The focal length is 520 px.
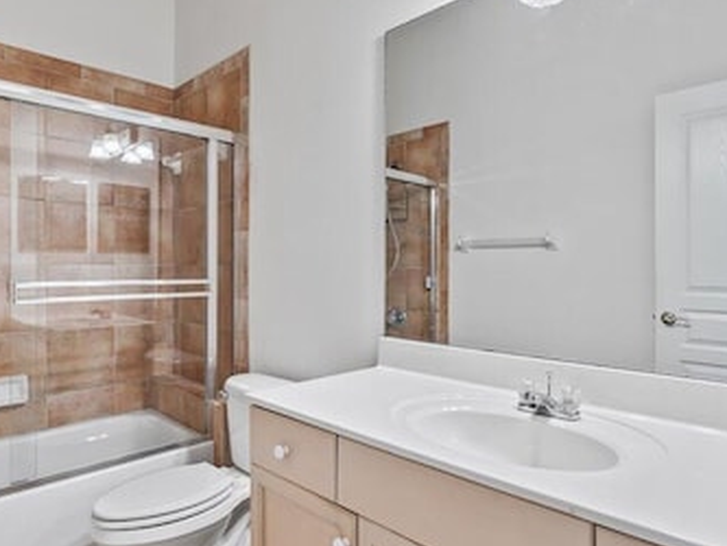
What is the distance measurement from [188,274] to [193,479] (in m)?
1.00

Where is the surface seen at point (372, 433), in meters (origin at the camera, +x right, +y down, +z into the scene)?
(0.01, 0.30, 0.98)

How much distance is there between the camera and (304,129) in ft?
6.43

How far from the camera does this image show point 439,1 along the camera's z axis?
59.3 inches

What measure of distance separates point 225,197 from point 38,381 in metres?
1.15

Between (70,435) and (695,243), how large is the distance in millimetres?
2392

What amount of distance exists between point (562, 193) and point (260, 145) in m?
1.34

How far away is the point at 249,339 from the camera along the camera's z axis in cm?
226

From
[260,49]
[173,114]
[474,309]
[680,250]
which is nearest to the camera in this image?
[680,250]

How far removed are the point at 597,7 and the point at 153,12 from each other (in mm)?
2381

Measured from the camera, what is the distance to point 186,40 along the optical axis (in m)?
2.70

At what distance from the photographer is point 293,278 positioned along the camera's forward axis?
2.01 metres

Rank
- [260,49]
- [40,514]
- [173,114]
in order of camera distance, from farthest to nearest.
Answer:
[173,114] > [260,49] > [40,514]

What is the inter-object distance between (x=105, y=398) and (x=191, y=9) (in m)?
1.99

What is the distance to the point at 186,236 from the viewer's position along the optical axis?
8.05 ft

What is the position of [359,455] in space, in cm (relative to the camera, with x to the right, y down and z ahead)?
(-1, 35, 102)

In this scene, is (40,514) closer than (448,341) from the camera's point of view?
No

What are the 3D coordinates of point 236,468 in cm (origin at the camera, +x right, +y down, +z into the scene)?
(-50, 77, 205)

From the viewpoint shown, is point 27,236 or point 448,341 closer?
point 448,341

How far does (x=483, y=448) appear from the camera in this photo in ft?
3.89

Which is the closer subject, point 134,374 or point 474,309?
point 474,309

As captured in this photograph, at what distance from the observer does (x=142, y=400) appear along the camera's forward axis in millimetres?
2498

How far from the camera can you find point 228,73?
2399 mm
